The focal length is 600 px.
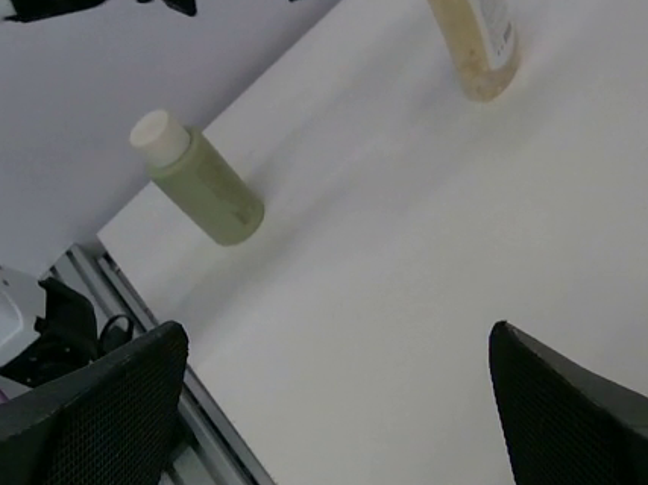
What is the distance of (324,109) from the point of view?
0.735m

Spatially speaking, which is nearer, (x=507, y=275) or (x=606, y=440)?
(x=606, y=440)

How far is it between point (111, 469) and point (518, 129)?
1.735 feet

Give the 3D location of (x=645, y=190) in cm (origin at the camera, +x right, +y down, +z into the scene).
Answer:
(25.3, -4.1, 45.8)

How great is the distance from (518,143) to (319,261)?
0.719 ft

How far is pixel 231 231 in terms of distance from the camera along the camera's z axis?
2.123 ft

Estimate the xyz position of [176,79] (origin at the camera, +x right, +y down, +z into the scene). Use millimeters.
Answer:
(-199, -221, 819)

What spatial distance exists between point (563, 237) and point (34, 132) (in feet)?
2.055

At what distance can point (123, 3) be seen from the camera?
74.1 cm

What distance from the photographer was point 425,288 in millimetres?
505

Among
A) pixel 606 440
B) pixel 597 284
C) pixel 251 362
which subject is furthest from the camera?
pixel 251 362

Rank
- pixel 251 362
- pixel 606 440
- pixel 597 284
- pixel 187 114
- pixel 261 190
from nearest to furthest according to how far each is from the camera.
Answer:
pixel 606 440
pixel 597 284
pixel 251 362
pixel 261 190
pixel 187 114

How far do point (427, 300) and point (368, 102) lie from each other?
297mm

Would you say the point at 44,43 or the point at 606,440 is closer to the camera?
the point at 606,440

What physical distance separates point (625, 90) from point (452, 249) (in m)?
0.214

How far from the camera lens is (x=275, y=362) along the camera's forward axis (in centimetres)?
53.8

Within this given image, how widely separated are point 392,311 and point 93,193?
19.72 inches

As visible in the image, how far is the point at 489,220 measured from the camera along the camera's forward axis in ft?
1.690

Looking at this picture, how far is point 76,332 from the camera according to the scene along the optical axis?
505 mm

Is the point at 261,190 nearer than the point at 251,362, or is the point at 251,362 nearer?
the point at 251,362

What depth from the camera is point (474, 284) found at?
48.4 cm

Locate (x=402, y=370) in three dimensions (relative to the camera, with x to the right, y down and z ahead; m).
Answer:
(0.063, 0.102, 0.469)

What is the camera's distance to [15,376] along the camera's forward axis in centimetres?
48.4
